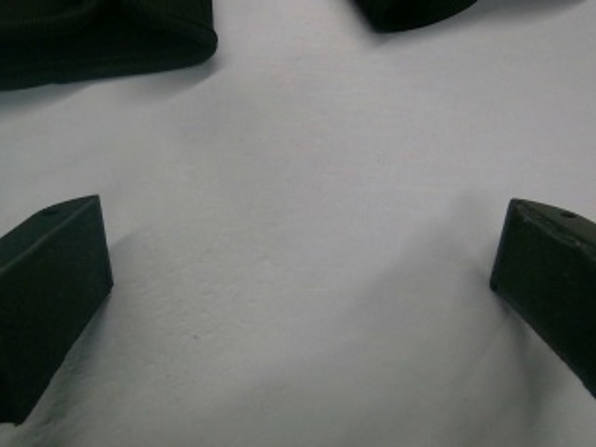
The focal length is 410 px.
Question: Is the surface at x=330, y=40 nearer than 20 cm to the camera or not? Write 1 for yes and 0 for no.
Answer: 1

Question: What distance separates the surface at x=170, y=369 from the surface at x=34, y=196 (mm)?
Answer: 59 mm

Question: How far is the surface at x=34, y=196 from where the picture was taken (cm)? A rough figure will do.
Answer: 10 cm

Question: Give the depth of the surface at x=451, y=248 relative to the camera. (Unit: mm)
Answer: 106 mm

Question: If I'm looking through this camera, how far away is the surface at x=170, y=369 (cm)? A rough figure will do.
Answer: 9 cm

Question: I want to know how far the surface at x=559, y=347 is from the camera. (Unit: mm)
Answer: 72 mm

